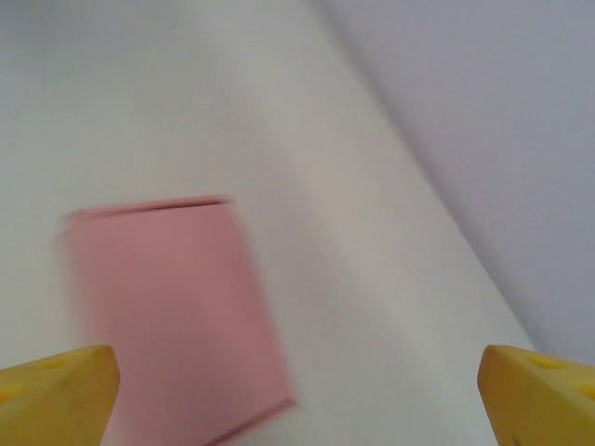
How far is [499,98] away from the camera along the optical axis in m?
0.46

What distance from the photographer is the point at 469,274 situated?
1.597 feet

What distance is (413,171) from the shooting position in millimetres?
508

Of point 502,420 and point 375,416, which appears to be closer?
point 502,420

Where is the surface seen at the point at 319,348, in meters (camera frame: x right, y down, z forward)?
(0.017, 0.106, 0.305)

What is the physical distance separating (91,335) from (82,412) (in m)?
0.16

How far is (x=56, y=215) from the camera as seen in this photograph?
23.2cm

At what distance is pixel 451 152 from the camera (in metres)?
0.52

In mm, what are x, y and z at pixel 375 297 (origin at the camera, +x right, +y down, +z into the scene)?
(77, 76, 366)

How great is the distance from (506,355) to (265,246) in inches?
9.61

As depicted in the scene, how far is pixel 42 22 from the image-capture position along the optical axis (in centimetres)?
28.0

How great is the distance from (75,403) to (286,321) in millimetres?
228

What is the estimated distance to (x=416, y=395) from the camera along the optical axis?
0.34 m

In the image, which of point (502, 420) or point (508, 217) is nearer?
point (502, 420)

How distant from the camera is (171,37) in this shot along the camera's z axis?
0.35m

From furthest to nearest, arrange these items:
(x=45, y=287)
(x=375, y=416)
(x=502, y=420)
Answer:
(x=375, y=416) → (x=45, y=287) → (x=502, y=420)
